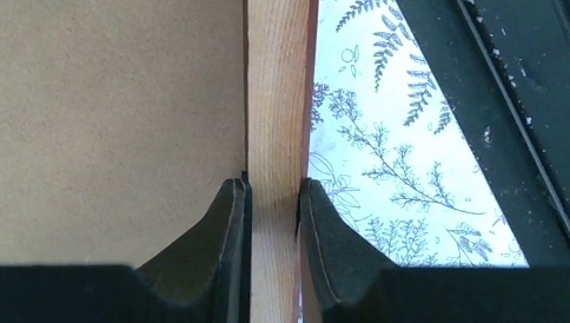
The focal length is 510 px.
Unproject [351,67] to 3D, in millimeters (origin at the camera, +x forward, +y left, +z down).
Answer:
(292, -39, -55)

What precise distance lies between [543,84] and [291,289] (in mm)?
229

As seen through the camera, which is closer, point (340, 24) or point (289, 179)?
point (289, 179)

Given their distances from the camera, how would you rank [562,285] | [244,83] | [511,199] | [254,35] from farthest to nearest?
[511,199] → [244,83] → [254,35] → [562,285]

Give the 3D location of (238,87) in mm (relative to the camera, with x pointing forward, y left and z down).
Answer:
(147, 14, -22)

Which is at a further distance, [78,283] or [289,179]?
[289,179]

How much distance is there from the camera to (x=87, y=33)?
0.464 ft

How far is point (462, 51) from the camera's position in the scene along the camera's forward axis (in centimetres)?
29.2

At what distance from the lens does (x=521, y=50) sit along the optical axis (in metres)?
0.292

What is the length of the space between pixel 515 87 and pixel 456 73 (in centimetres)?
3.8

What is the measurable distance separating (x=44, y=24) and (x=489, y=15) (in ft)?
0.781

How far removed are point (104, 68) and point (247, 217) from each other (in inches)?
2.54

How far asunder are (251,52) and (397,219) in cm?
23.1

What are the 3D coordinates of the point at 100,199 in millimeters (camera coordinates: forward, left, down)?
(169, 61, 12)

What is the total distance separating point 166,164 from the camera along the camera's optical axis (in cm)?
16.1

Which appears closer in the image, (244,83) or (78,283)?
(78,283)

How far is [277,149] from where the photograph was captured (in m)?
0.135

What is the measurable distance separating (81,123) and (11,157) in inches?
1.17

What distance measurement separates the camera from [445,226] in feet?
1.097

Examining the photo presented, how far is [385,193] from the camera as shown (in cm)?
32.3

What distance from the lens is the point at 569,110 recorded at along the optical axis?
307 mm

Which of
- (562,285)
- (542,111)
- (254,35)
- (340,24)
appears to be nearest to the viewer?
(562,285)

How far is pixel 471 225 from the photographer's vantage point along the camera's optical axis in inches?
13.20
